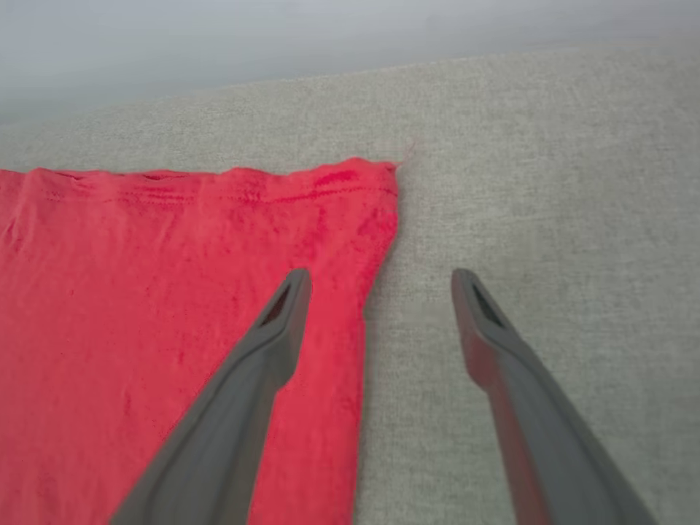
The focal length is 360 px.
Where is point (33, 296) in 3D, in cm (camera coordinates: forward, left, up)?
(22.0, 18.9, -2.0)

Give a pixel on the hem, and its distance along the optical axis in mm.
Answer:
(204, 183), 219 mm

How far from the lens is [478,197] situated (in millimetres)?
176

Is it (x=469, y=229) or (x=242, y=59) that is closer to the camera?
(x=469, y=229)

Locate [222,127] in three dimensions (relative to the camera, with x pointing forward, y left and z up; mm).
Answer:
(235, 82, 87)

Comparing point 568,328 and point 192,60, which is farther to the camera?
point 192,60

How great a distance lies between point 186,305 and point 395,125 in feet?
0.499

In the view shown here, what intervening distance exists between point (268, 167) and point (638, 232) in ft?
0.642

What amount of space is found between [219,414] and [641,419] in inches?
6.32

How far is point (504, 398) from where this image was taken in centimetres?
7.2

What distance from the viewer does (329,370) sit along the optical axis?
16.6 centimetres

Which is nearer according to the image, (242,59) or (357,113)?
(357,113)

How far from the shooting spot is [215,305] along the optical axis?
7.48 inches

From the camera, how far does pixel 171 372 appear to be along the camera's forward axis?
7.24 inches

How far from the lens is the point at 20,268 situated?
9.07 inches

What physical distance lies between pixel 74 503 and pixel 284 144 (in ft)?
0.710

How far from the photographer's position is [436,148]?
192mm

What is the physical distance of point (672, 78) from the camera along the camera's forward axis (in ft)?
0.587
